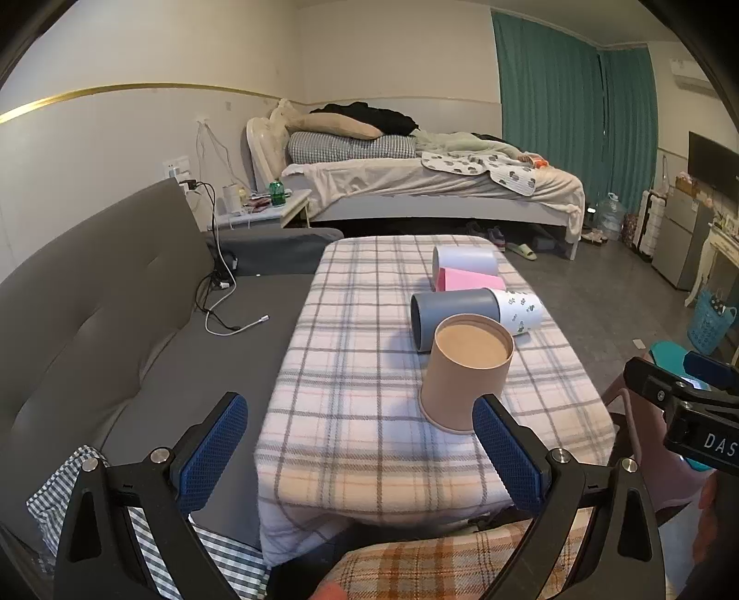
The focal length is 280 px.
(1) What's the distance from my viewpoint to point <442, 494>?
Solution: 202 mm
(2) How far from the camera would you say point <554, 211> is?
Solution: 1405 mm
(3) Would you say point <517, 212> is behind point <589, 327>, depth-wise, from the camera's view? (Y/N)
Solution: Y
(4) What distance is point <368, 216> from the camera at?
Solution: 1614 mm
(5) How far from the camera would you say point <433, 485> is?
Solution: 210 mm
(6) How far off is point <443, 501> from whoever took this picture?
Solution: 198 mm
